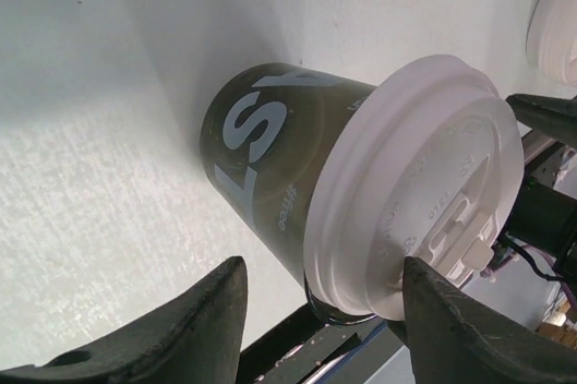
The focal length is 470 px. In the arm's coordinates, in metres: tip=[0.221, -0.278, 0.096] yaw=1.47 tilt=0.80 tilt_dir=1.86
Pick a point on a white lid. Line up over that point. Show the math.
White lid: pixel (420, 177)
Spot straight below the gripper: (323, 264)
Offset right in the picture ≈ 0.020 m
Offset up in the picture ≈ 0.032 m
Picture right, in the arm's axes = (cos(yaw), sin(yaw)) = (cos(1.47), sin(1.47)) = (0.101, 0.995)
Picture up, in the arm's axes = (-sin(yaw), cos(yaw)) = (-0.995, 0.101)
Move = offset right * picture right + offset up * picture up = 0.020 * (0.101, 0.995) + 0.032 * (-0.995, 0.101) = (-0.030, 0.023) m
New position = tip + move = (0.221, -0.278) + (-0.030, 0.023) = (0.191, -0.255) m
Length of the move = sqrt((-0.030)^2 + 0.023^2) = 0.038 m
Lined up to begin with (within 0.02 m)? 0.038 >= 0.02, so no
